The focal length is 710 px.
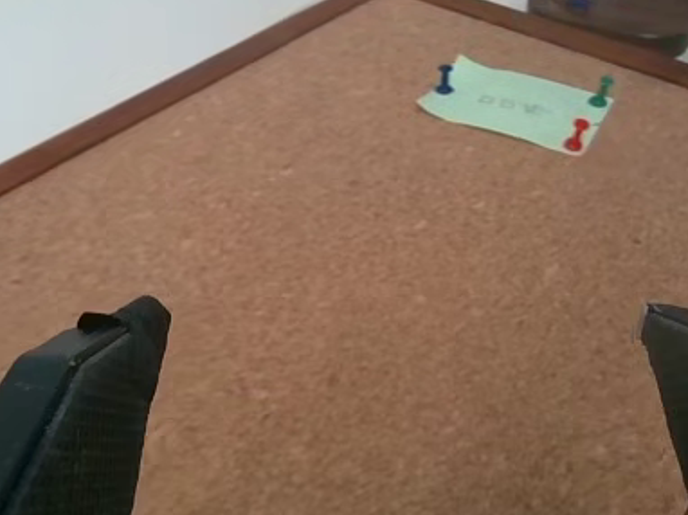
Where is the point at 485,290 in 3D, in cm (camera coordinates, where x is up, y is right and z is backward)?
(-1.1, 4.6, -23.0)

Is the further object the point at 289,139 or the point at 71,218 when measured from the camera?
the point at 289,139

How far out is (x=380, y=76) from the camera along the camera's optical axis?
0.337 metres

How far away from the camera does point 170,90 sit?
1.088 feet

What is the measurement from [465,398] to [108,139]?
0.197 meters

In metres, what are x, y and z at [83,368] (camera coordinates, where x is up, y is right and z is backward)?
(-0.012, -0.028, -0.077)

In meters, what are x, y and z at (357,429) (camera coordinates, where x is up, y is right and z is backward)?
(-0.048, 0.004, -0.194)

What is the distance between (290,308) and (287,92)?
0.451 feet

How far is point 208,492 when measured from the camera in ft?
0.597

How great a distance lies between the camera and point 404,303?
0.748 feet

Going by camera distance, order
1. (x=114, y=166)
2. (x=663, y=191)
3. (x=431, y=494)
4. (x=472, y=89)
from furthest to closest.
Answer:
(x=472, y=89) → (x=114, y=166) → (x=663, y=191) → (x=431, y=494)

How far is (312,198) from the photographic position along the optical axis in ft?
0.884

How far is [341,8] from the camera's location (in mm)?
390

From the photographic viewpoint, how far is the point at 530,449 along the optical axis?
18.7 centimetres

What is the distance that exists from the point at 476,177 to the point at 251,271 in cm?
9.7

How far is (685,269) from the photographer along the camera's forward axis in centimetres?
23.4

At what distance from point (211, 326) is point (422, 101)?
0.152m

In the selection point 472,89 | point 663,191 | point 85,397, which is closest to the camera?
point 85,397

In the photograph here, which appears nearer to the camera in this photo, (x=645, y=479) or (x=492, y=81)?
(x=645, y=479)

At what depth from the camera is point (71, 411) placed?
0.235 feet

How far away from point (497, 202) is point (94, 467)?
0.210 meters

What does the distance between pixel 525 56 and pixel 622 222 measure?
0.128m
